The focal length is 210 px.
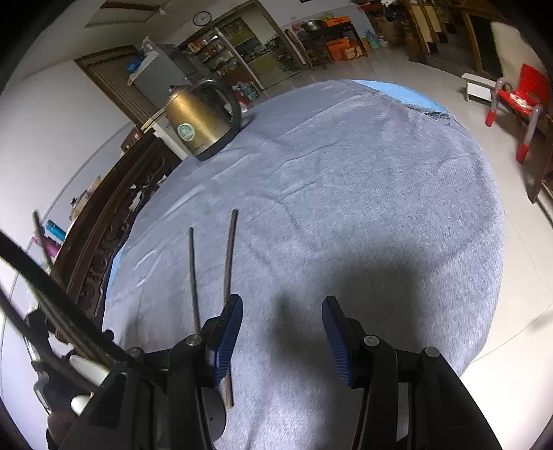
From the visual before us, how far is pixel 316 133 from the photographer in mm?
301

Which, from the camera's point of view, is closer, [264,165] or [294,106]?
[264,165]

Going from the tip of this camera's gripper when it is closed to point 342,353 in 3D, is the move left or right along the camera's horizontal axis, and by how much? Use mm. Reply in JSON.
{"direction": "right", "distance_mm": 25}

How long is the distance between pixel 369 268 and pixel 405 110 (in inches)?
9.64

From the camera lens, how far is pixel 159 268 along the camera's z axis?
0.33m

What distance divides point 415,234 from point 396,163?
9.2 cm

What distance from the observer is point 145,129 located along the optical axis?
1305 mm

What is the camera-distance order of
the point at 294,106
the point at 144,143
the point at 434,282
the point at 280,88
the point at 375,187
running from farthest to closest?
the point at 280,88 > the point at 144,143 > the point at 294,106 > the point at 375,187 > the point at 434,282

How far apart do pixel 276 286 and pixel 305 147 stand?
21.3 centimetres

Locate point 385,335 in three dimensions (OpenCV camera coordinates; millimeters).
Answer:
(72, 62, 123)

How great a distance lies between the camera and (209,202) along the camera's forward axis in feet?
1.15

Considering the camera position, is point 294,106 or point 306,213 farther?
point 294,106

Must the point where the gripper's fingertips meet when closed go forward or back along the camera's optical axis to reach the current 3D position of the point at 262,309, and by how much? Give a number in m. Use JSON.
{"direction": "forward", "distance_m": 0.057}

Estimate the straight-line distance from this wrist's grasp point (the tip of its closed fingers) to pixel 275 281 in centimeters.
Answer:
6.6

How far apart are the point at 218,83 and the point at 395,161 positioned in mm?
436

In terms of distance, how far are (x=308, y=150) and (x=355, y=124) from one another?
3.33 inches

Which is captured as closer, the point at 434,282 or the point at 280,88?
the point at 434,282

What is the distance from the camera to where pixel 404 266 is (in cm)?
14.0

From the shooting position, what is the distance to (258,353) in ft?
0.54

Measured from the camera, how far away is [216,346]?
0.08 meters

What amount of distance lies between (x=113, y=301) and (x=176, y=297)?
316 mm

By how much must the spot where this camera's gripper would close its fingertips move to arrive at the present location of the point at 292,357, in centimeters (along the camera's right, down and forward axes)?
(0.8, 5.2, 1.9)

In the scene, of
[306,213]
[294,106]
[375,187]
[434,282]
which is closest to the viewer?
[434,282]

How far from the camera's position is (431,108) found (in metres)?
0.20

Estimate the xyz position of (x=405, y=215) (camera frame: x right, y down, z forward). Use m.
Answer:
(0.108, -0.025, 0.160)

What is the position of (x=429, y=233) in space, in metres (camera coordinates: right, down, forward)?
(0.120, -0.009, 0.140)

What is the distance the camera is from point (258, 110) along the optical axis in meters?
0.55
